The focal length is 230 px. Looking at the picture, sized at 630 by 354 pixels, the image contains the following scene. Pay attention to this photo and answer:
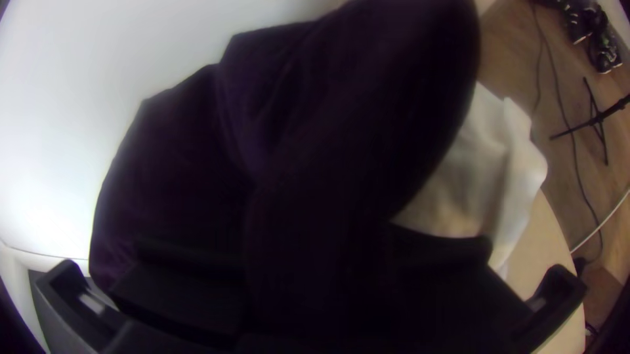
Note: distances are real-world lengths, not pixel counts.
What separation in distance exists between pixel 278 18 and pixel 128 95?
0.358m

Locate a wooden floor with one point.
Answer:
[518,53]

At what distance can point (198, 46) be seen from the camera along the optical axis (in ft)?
1.196

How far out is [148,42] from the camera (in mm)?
287

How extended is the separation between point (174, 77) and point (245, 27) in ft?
0.587

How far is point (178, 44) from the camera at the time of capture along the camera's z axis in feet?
1.093

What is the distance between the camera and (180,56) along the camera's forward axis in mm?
356

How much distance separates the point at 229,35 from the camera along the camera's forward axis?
1.264ft

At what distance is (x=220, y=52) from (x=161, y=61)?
125mm

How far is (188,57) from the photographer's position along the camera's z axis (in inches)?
14.52

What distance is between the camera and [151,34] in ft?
0.917

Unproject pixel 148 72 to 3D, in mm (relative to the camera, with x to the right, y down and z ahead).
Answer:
(-326, -153, 332)

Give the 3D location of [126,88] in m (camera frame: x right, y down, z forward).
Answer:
(-0.378, -0.125, 0.320)

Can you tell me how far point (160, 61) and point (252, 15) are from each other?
204mm

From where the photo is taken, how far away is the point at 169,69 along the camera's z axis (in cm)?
36.1
